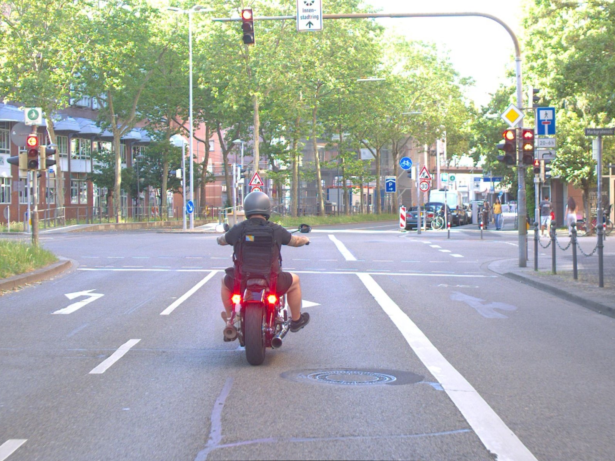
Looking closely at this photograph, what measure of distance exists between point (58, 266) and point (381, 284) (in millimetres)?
6986

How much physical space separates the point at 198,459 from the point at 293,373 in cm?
385

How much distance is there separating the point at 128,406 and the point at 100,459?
201 centimetres

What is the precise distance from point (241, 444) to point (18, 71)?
6442 centimetres

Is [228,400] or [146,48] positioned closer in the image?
[228,400]

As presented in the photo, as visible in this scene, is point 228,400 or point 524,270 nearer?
point 228,400

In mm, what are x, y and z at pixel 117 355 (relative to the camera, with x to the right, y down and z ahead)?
(-1879, 1223, 13004)

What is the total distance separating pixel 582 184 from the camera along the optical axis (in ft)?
212

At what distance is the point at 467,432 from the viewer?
8.91 metres

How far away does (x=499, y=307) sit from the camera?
19138 mm

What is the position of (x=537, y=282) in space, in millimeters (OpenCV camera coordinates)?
(4292, 963, 24571)

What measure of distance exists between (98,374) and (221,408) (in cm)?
211

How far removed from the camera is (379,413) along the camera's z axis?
9702 mm

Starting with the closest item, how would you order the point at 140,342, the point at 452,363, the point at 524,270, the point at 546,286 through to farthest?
1. the point at 452,363
2. the point at 140,342
3. the point at 546,286
4. the point at 524,270

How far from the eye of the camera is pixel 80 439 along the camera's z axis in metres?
8.46

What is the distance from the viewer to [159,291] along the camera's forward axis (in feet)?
71.5

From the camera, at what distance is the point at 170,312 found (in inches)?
693

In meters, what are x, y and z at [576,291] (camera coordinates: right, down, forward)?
(4.28, 0.96, 20.96)

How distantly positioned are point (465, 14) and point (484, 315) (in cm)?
1384

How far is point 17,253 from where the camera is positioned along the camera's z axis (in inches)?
981

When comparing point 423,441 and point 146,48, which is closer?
point 423,441

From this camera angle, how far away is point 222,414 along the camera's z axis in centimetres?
952

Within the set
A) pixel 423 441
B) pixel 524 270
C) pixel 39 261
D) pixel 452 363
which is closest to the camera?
pixel 423 441
